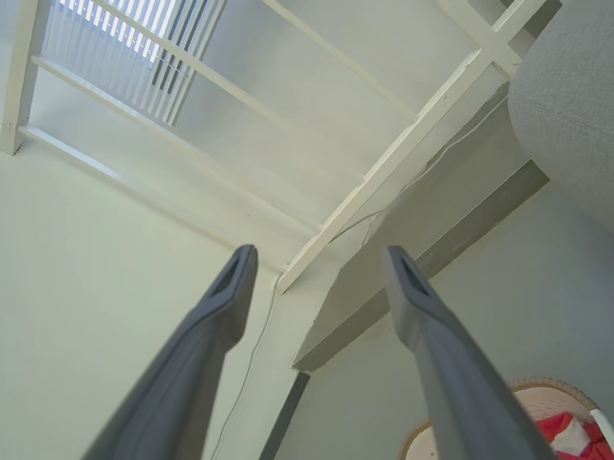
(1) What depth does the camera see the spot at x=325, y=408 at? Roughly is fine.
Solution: Roughly 86cm.
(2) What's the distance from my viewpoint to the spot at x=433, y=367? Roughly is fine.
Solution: 7cm or so.
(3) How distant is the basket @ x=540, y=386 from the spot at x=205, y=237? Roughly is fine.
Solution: My estimate is 84cm.
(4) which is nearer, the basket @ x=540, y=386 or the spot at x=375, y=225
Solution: The basket @ x=540, y=386 sits closer.
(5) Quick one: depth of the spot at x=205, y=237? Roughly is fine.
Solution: It's about 94cm away.
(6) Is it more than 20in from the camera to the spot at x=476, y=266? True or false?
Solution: true
